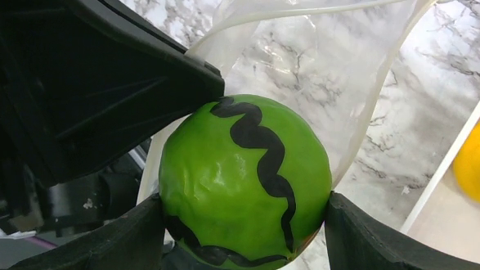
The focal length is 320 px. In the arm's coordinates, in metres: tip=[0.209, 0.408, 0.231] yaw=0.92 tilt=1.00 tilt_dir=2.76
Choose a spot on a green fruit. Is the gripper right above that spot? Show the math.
Green fruit: at (246, 173)
Where the gripper would land: (251, 201)
Gap right in the image ≈ 0.014 m
Gap up in the image ≈ 0.012 m
Image right, in the arm's axes = (cos(yaw), sin(yaw)) = (cos(0.92), sin(0.92)) = (0.606, 0.796)
Image up, in the arm's axes = (-sin(yaw), cos(yaw)) = (-0.796, 0.606)
Move = gap right × image right + gap up × image up = 0.014 × (0.606, 0.796) + 0.012 × (-0.796, 0.606) = (-0.001, 0.018) m
Goal = tip + move = (0.209, 0.408) + (-0.001, 0.018) = (0.208, 0.426) m
Distance to move = √((-0.001)² + 0.018²) = 0.018 m
Lined up (within 0.02 m)? 0.018 < 0.02, so yes
